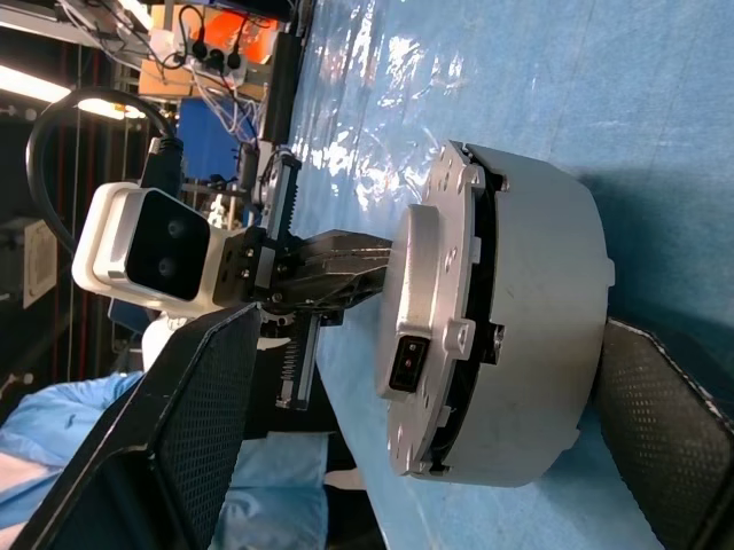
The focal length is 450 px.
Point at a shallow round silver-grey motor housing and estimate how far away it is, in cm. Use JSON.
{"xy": [500, 277], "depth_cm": 8.3}
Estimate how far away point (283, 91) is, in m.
0.762
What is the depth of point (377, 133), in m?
0.310
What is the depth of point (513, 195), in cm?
9.1
